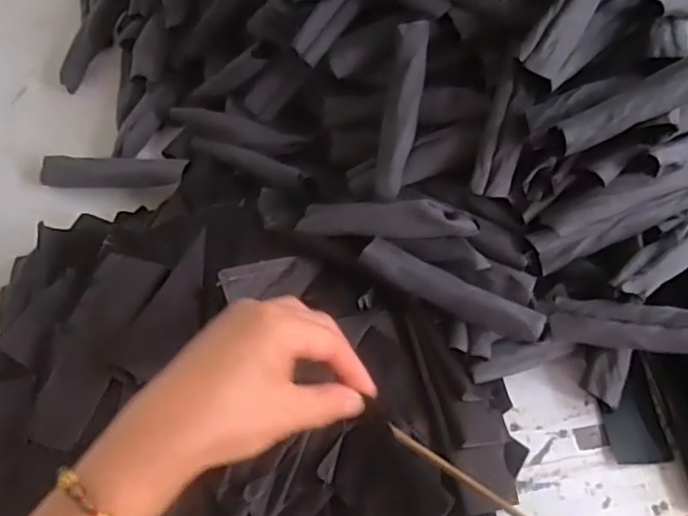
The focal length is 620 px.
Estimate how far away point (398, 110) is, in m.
0.514
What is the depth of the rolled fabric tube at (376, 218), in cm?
50.9
